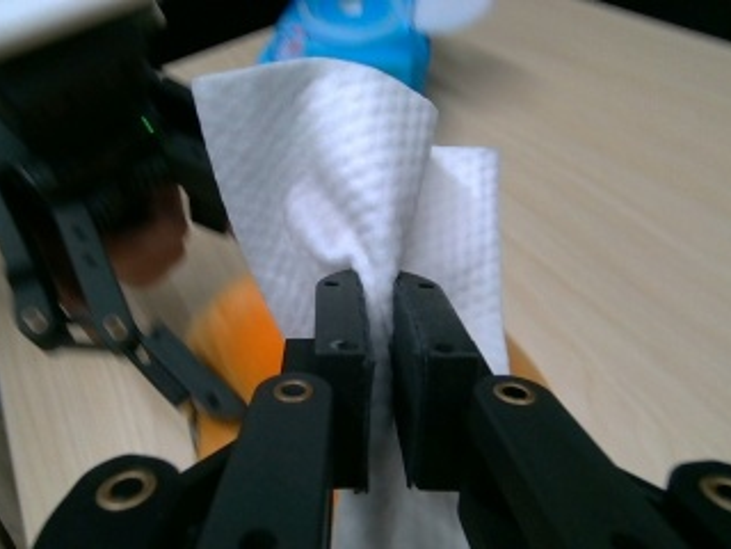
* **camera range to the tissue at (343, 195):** 11.3 centimetres
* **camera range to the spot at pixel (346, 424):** 7.5 centimetres
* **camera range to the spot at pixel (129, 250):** 19.1 centimetres
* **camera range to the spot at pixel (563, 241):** 30.3 centimetres
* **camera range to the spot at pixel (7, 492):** 29.4 centimetres
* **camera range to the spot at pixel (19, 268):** 13.8 centimetres
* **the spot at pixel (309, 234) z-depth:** 12.0 centimetres
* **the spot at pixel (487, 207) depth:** 13.6 centimetres
